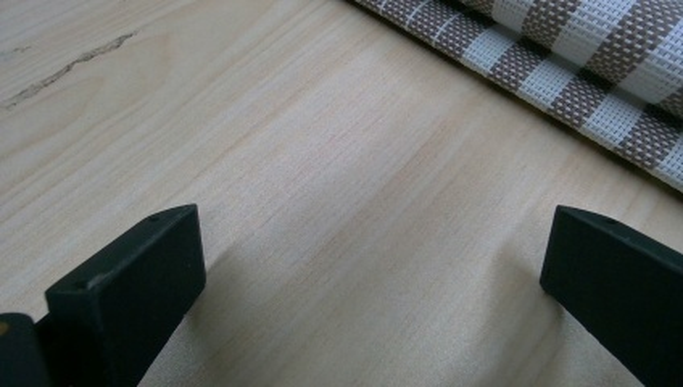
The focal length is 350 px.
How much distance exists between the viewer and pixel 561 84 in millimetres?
114

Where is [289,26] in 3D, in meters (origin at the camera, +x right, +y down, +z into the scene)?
(-0.021, -0.068, 0.143)

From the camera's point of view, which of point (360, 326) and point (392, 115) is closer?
point (360, 326)

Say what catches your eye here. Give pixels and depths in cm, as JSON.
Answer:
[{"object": "striped placemat", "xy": [580, 73], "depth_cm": 11.3}]

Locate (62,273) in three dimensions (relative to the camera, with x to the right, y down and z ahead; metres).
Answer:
(-0.078, 0.023, 0.097)

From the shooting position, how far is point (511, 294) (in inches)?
3.76

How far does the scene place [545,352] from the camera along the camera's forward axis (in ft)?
0.292

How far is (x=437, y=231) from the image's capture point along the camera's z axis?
103 mm

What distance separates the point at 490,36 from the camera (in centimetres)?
12.3

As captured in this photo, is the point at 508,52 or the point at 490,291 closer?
the point at 490,291

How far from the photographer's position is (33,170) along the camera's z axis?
11.3 centimetres

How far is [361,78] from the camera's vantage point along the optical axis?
5.13 inches

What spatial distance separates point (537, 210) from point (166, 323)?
104mm

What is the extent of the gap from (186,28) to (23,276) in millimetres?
105

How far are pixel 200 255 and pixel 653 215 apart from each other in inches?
5.14

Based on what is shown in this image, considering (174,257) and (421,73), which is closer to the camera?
(174,257)

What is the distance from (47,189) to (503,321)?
0.142 meters

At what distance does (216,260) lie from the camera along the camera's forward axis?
100 mm
